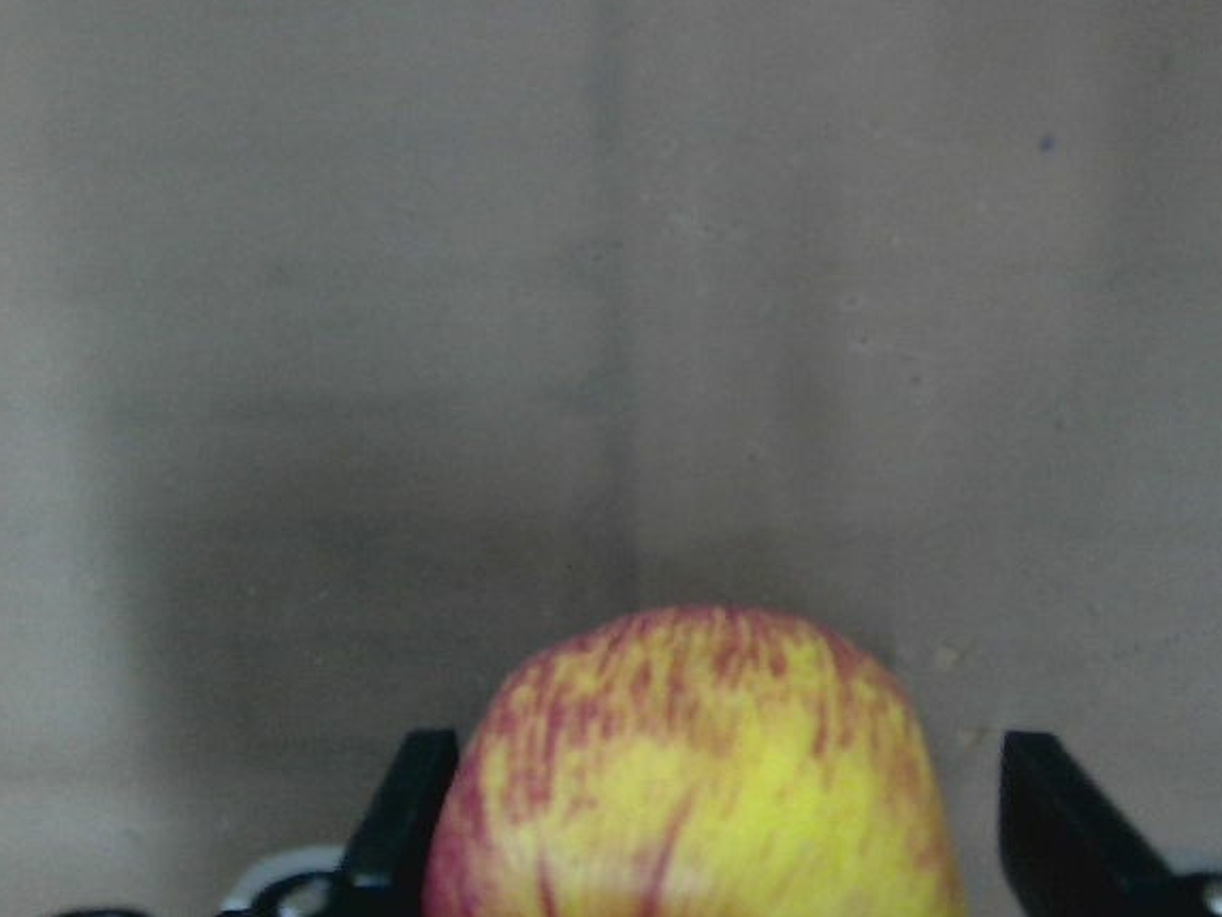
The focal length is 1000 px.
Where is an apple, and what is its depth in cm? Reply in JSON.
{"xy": [700, 785], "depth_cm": 10.6}
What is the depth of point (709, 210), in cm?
14.6
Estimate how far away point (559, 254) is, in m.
0.149
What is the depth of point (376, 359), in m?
0.154
